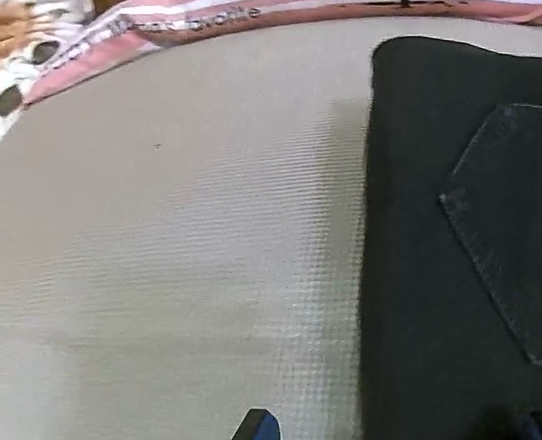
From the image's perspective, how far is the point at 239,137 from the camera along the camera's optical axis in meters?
0.29

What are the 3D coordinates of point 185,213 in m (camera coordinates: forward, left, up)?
(0.259, 0.048, 0.004)

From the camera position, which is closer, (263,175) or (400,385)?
(400,385)

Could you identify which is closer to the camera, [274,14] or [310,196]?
[310,196]

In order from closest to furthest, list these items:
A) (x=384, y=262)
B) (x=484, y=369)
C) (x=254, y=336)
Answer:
1. (x=484, y=369)
2. (x=384, y=262)
3. (x=254, y=336)

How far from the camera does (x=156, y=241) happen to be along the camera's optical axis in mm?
251

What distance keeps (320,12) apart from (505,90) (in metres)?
0.24

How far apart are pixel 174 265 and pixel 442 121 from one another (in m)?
0.14

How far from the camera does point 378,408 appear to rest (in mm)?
124

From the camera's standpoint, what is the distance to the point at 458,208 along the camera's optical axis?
0.15m

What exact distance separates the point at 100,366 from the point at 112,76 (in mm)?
323

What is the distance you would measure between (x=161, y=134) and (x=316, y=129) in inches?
4.52

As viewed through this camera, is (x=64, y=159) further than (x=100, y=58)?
No

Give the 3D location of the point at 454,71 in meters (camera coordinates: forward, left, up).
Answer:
(0.192, -0.077, 0.068)

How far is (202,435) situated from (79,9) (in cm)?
60.7

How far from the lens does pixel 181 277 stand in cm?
22.7

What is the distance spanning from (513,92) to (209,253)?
0.520 ft

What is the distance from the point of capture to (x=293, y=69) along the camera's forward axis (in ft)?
1.10

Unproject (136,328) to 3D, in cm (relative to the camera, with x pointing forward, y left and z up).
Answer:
(21.4, 6.5, -4.8)

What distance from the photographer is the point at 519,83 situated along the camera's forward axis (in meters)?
0.18

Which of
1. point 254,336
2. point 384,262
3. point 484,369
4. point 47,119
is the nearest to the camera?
point 484,369

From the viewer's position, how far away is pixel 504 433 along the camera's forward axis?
0.11 metres

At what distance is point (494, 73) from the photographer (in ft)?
0.61
